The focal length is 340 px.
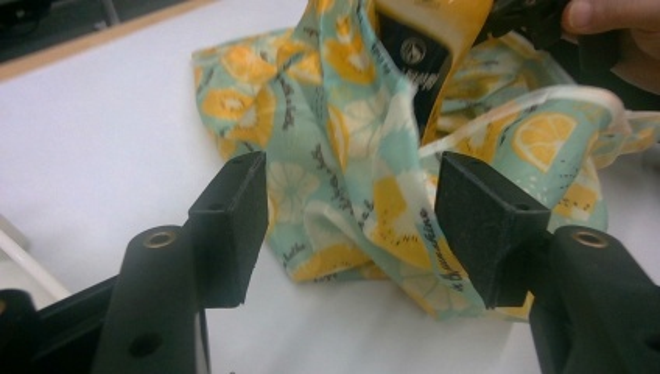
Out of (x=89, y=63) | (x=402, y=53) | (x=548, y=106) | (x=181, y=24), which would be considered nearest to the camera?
(x=548, y=106)

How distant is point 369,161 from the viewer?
15.0 cm

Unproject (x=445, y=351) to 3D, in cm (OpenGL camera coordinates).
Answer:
(6.2, -8.7, -17.6)

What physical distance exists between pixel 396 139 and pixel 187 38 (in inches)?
12.47

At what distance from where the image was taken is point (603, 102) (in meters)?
0.141

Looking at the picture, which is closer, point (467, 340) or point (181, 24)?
point (467, 340)

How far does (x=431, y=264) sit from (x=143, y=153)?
8.49 inches

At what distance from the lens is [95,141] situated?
9.75 inches

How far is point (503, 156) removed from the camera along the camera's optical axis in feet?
0.470

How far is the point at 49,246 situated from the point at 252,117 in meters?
0.138

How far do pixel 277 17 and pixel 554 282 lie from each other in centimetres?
41.8

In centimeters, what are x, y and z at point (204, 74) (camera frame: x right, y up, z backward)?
(-10.0, 9.1, -27.2)

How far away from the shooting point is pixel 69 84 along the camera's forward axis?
0.287 meters

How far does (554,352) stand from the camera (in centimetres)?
6.7

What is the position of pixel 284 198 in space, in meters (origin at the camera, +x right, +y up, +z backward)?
(-0.026, -0.007, -0.195)

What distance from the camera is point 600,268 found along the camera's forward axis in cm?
6.3

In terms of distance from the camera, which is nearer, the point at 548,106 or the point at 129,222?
the point at 548,106

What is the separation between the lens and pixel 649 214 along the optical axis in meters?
0.249

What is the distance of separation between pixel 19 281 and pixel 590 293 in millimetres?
237

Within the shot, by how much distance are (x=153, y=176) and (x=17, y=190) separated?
8.0 cm

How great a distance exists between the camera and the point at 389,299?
0.627 ft

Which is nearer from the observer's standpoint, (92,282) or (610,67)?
(92,282)

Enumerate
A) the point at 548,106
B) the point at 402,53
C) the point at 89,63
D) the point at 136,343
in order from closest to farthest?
the point at 136,343, the point at 548,106, the point at 402,53, the point at 89,63
